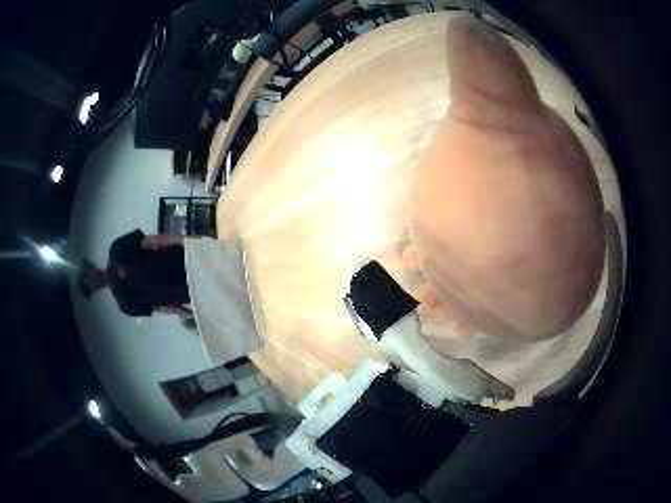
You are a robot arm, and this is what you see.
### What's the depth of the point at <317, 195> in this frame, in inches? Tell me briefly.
The point at <317, 195> sits about 7.8 inches away.

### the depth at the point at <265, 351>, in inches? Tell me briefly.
Close to 15.3 inches.

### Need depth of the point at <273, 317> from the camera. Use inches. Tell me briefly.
Around 12.4 inches.

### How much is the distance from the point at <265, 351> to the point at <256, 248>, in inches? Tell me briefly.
Approximately 12.3 inches.

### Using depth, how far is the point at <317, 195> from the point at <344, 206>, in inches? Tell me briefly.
Close to 1.9 inches.

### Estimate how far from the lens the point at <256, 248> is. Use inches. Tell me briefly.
Looks like 13.4 inches.

